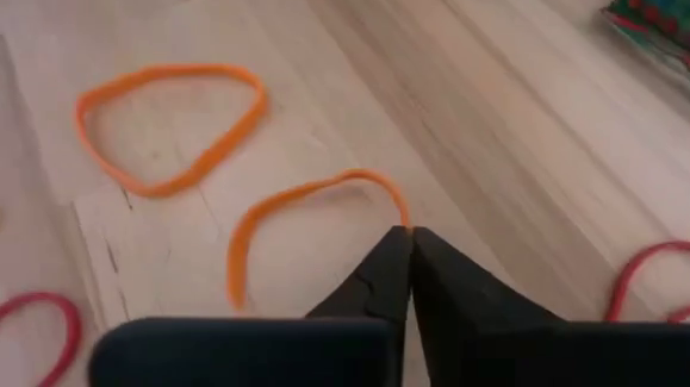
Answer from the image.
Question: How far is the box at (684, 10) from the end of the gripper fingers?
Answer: 5.1 inches

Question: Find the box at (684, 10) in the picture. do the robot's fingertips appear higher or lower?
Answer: lower

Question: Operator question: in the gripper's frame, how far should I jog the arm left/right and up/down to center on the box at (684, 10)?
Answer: 3.9 inches to the right, 2.5 inches up

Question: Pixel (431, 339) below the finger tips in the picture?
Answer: yes

